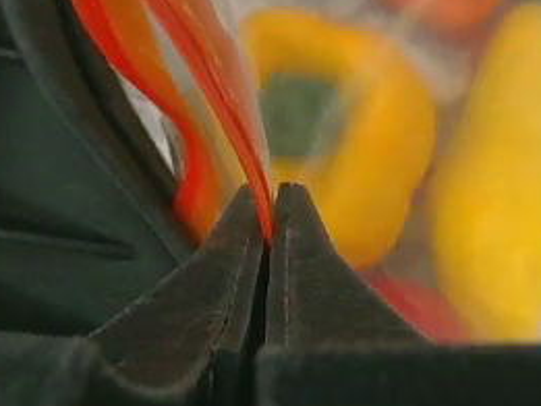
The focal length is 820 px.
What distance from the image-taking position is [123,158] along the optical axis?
180 mm

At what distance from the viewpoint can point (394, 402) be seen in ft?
0.110

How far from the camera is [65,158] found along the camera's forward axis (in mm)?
181

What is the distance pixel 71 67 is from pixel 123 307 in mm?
54

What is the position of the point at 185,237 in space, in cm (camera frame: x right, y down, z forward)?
(-1.8, 0.7, 18.3)

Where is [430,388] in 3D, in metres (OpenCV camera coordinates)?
(0.006, 0.007, 0.034)

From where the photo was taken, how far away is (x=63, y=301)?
189 millimetres

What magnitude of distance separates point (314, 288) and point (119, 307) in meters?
0.101

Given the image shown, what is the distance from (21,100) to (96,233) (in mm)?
33

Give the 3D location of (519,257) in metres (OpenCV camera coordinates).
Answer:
(0.077, 0.017, 0.252)

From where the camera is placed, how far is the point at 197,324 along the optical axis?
86 mm

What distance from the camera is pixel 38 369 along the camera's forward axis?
0.035m

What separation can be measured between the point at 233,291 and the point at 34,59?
0.095m

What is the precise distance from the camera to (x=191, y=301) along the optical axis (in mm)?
92

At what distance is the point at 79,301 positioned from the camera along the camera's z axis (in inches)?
7.42

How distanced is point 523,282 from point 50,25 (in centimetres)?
16.0

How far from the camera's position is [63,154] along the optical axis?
18.1cm
